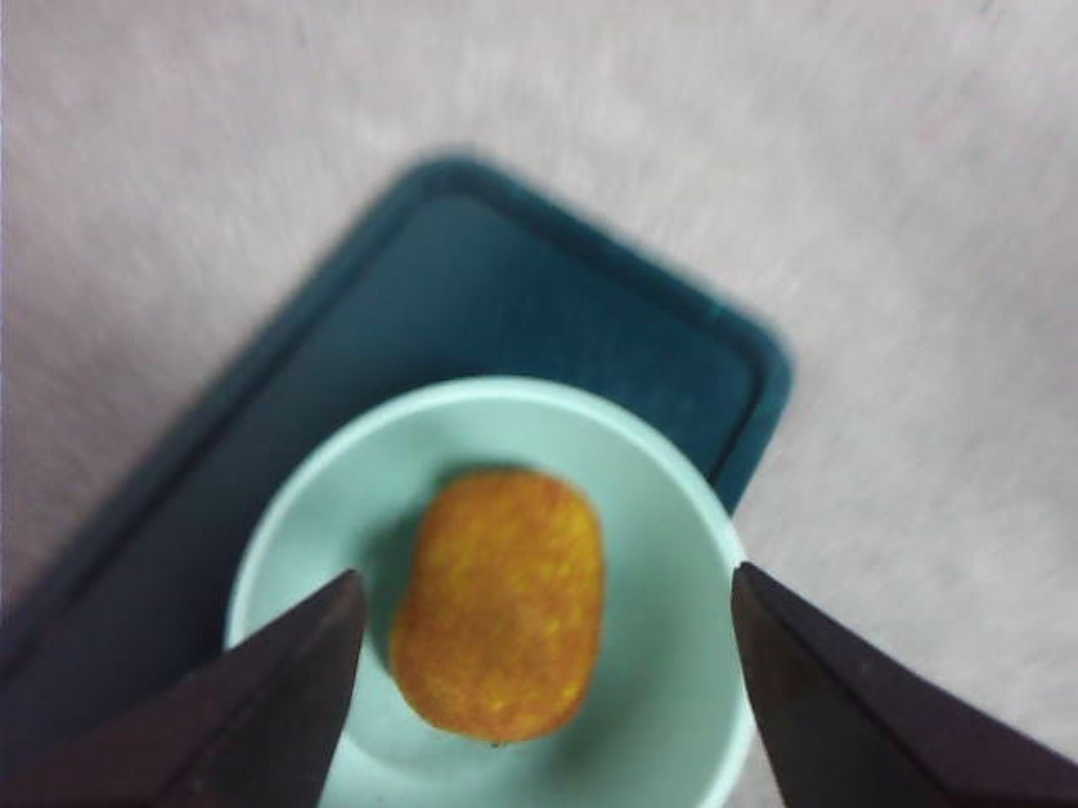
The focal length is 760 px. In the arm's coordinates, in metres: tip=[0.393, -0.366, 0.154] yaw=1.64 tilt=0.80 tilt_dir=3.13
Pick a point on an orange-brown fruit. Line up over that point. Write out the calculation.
Orange-brown fruit: at (501, 605)
Where the gripper would land: (532, 648)
Gap right in the picture ~ -0.008 m
Gap up in the picture ~ 0.011 m
Picture right, in the arm's axes = (cos(yaw), sin(yaw)) = (cos(1.64), sin(1.64)) = (-0.069, 0.998)
Picture up, in the arm's axes = (-sin(yaw), cos(yaw)) = (-0.998, -0.069)
Move = gap right * picture right + gap up * picture up = -0.008 * (-0.069, 0.998) + 0.011 * (-0.998, -0.069) = (-0.010, -0.009) m
Target = tip + move = (0.393, -0.366) + (-0.010, -0.009) = (0.383, -0.375) m
Length of the move = sqrt((-0.010)**2 + (-0.009)**2) = 0.013 m
Lined up before the move (within 0.02 m)? 0.013 < 0.02, so yes
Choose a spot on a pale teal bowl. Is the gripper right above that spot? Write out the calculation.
Pale teal bowl: at (674, 556)
Where the gripper would land: (532, 648)
Gap right in the picture ~ 0.040 m
Gap up in the picture ~ 0.026 m
Picture right, in the arm's axes = (cos(yaw), sin(yaw)) = (cos(1.64), sin(1.64)) = (-0.069, 0.998)
Picture up, in the arm's axes = (-sin(yaw), cos(yaw)) = (-0.998, -0.069)
Move = gap right * picture right + gap up * picture up = 0.040 * (-0.069, 0.998) + 0.026 * (-0.998, -0.069) = (-0.029, 0.038) m
Target = tip + move = (0.393, -0.366) + (-0.029, 0.038) = (0.364, -0.328) m
Length of the move = sqrt((-0.029)**2 + 0.038**2) = 0.048 m
Lined up (within 0.02 m)? 0.048 >= 0.02, so no
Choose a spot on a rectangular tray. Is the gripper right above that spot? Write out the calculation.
Rectangular tray: at (472, 285)
Where the gripper would land: (532, 648)
Gap right in the picture ~ -0.021 m
Gap up in the picture ~ 0.133 m
Picture right, in the arm's axes = (cos(yaw), sin(yaw)) = (cos(1.64), sin(1.64)) = (-0.069, 0.998)
Picture up, in the arm's axes = (-sin(yaw), cos(yaw)) = (-0.998, -0.069)
Move = gap right * picture right + gap up * picture up = -0.021 * (-0.069, 0.998) + 0.133 * (-0.998, -0.069) = (-0.131, -0.030) m
Target = tip + move = (0.393, -0.366) + (-0.131, -0.030) = (0.262, -0.396) m
Length of the move = sqrt((-0.131)**2 + (-0.030)**2) = 0.134 m
Lined up (within 0.02 m)? 0.134 >= 0.02, so no
